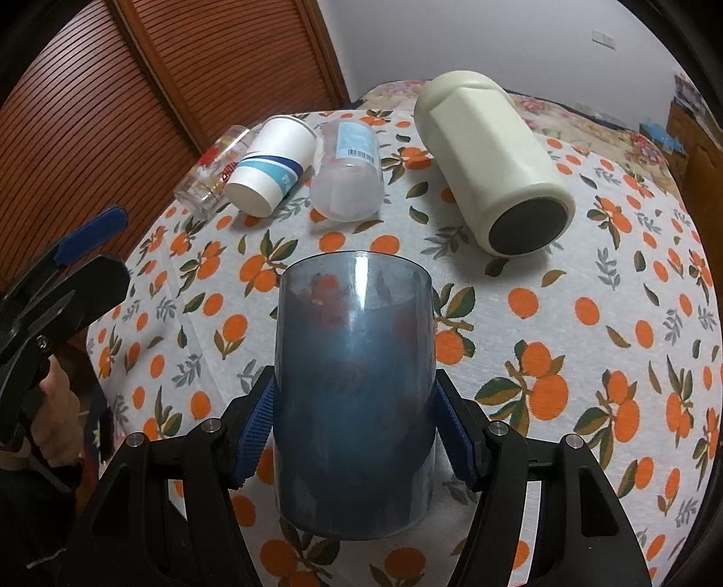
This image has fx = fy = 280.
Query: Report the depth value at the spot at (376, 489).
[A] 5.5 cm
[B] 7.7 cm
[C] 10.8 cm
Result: B
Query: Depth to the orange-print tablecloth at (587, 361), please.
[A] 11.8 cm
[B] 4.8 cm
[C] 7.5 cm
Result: A
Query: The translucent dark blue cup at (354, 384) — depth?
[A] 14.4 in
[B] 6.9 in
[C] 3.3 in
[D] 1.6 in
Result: C
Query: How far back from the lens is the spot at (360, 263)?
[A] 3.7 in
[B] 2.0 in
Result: A
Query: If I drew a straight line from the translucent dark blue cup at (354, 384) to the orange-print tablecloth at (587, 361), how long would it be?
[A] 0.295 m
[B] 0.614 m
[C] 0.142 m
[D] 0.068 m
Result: C
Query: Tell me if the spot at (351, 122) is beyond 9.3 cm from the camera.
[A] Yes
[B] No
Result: A
